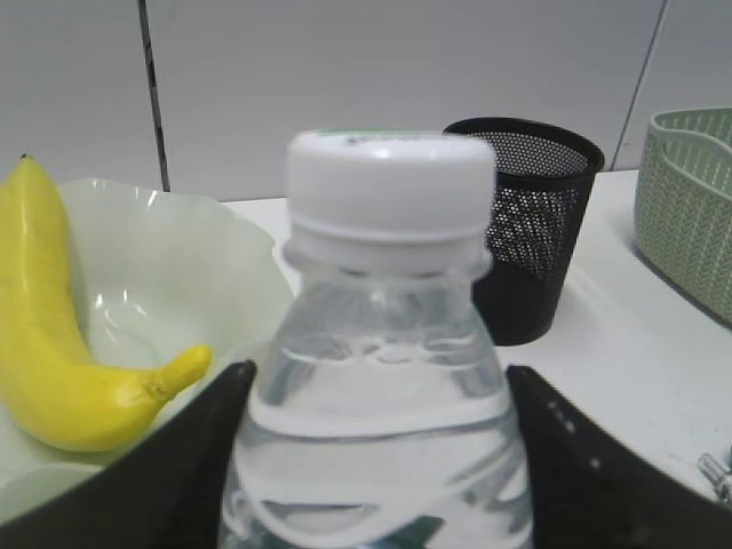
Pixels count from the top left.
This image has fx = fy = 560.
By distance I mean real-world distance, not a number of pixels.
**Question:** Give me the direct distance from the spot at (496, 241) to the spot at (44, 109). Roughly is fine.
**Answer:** 11 inches

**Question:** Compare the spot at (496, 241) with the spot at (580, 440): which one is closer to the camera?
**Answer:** The spot at (580, 440)

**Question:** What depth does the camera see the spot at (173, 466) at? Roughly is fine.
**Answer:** 3 inches

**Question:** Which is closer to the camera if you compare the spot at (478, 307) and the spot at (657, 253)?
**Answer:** The spot at (478, 307)

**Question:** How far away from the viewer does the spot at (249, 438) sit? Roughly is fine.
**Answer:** 4 inches

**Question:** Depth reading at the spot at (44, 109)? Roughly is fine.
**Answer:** 14 inches

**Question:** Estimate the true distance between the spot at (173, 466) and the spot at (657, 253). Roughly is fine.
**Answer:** 14 inches

